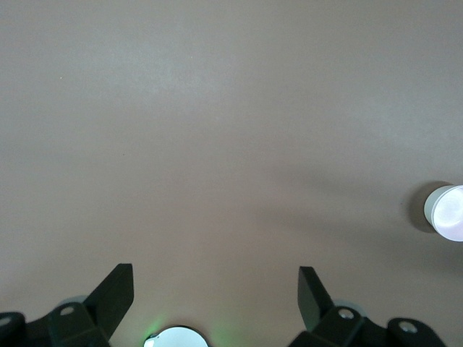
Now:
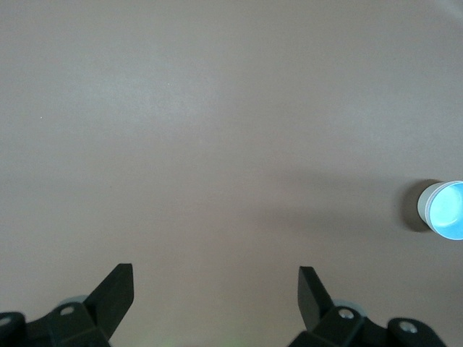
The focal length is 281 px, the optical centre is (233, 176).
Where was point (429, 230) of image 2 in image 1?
[432, 232]
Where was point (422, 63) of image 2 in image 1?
[451, 63]
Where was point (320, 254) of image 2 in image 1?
[323, 243]
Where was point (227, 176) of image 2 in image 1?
[240, 156]
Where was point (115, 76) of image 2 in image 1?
[138, 43]
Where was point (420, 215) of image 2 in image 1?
[426, 216]
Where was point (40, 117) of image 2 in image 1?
[60, 77]
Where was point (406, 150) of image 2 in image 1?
[421, 150]
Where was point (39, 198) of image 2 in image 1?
[51, 158]
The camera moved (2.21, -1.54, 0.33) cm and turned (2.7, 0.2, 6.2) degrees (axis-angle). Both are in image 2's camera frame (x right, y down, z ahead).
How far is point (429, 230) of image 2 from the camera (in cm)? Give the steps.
Match in image 1: (432, 232)
Lens distortion: small
Without the rotation = (432, 232) rotated by (-2.7, -0.2, -6.2) degrees = (438, 224)
Shift in x = 438 - 429 = 9 px, too small to triangulate
Depth ~ 61.6 cm
